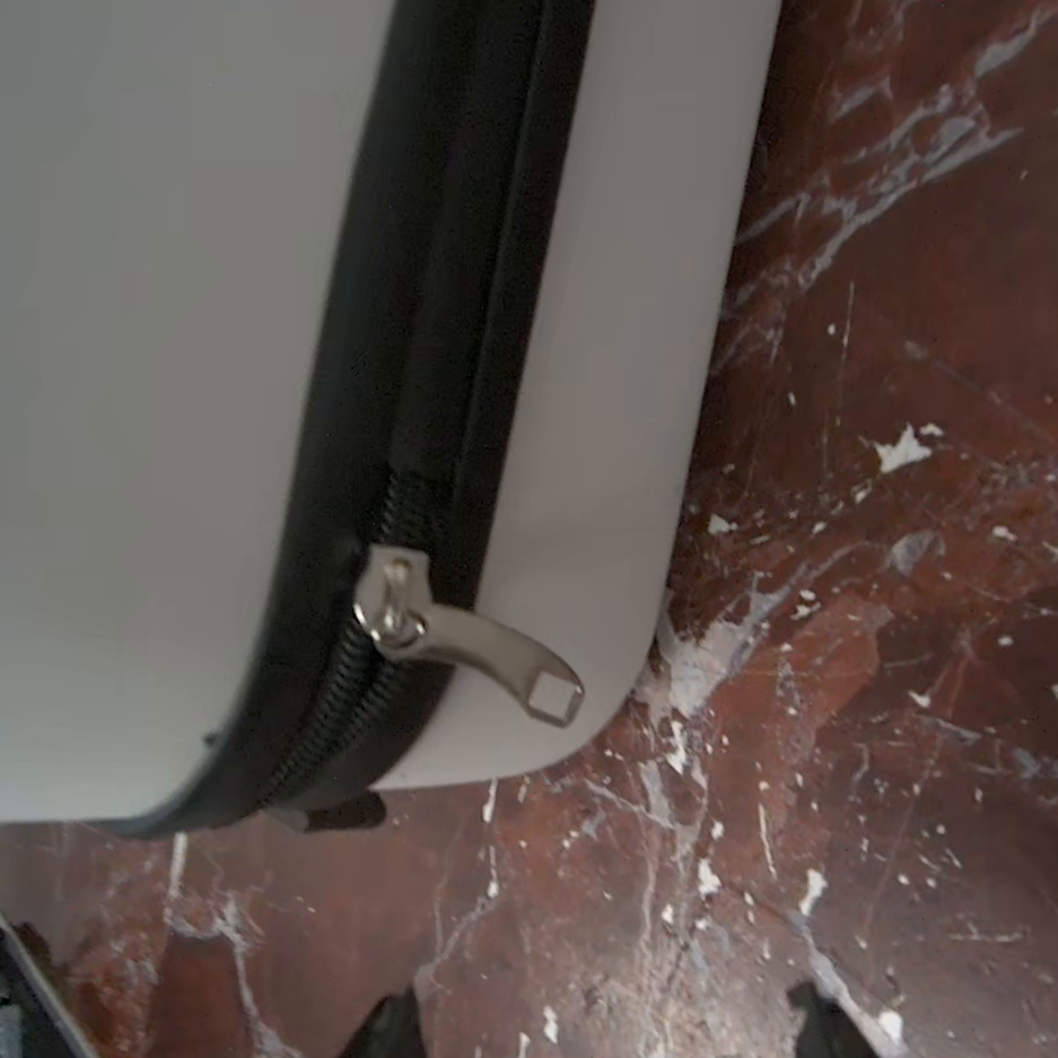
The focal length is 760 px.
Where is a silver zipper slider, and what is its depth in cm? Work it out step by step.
Position in the image: (416, 629)
Edge pixels: (356, 586), (577, 675)
Apparent size = √((577 − 356)² + (675 − 586)²) = 238 px
Physical size ≈ 4.1 cm
Distance = focal length × physical size / apparent size = 760 × 4.1 / 238 = 13.1 cm
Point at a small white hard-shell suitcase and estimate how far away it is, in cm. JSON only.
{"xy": [130, 286], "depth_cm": 9.4}
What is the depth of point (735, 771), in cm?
19.7
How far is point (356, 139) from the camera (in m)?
0.11
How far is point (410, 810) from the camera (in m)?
0.27
